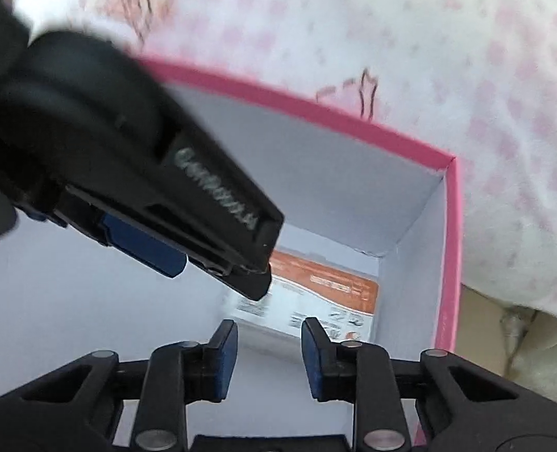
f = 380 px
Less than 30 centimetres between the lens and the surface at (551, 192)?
yes
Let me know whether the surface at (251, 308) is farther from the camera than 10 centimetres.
yes
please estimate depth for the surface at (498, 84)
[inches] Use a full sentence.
Along the camera's viewing axis, the surface at (498, 84) is 8.8 inches out.
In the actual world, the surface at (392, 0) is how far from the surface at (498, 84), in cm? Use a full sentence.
The estimated distance from the surface at (498, 84) to the surface at (392, 0) is 9.5 centimetres.
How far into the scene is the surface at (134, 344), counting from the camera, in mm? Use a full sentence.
The camera sees the surface at (134, 344) at a depth of 244 millimetres.
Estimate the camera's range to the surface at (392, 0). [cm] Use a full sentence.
The depth of the surface at (392, 0) is 23.8 centimetres.
